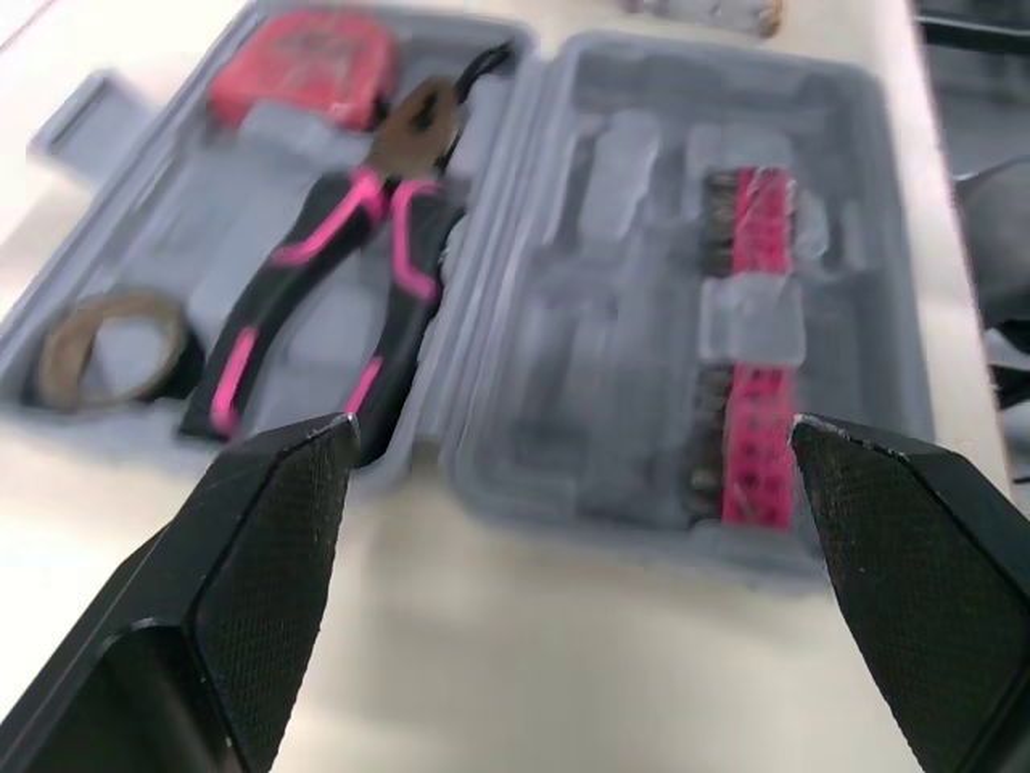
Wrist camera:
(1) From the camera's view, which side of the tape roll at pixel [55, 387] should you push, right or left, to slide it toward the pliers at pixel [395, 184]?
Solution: left
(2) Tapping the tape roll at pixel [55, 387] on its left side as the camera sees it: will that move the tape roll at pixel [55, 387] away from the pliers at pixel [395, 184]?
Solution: no
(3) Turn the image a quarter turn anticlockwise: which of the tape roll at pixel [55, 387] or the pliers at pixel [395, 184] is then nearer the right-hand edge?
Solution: the tape roll
